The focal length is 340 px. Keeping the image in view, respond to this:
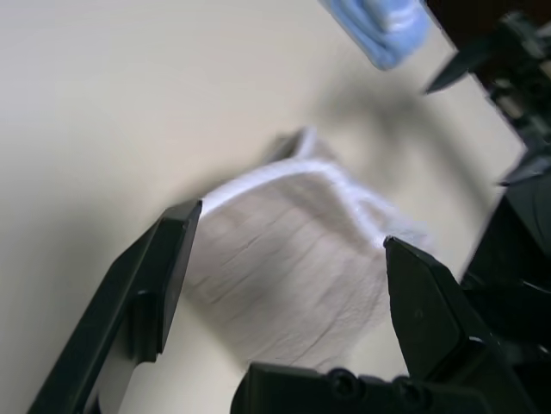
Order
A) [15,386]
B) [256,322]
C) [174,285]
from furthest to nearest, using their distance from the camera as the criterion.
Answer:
[256,322] → [15,386] → [174,285]

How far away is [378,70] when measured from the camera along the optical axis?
0.47 metres

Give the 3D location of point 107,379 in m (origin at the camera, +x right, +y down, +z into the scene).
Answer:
(-0.032, 0.033, 0.064)

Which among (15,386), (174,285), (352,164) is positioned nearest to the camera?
(174,285)

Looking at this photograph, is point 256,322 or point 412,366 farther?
point 256,322

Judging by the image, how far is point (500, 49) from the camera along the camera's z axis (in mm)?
249

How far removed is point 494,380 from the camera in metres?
0.07

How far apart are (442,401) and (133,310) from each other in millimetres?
64

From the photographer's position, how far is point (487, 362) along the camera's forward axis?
3.00 inches

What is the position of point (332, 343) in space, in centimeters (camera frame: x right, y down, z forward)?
(4.3, 10.1, 25.4)

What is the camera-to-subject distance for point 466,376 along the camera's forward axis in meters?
0.08

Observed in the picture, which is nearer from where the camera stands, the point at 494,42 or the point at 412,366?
the point at 412,366

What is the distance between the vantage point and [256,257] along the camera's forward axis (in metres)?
0.23

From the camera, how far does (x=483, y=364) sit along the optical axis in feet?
0.25

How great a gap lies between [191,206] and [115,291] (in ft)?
0.15

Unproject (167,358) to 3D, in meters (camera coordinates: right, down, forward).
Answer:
(-0.064, 0.088, 0.201)

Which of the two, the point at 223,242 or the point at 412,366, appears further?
the point at 223,242

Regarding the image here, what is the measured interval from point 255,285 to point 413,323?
0.476 feet

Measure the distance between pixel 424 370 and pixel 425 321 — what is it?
0.01 metres

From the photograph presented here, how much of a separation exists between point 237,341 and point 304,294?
0.06 meters

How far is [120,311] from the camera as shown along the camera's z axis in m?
0.07

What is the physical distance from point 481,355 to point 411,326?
0.080 feet

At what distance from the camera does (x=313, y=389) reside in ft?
0.19
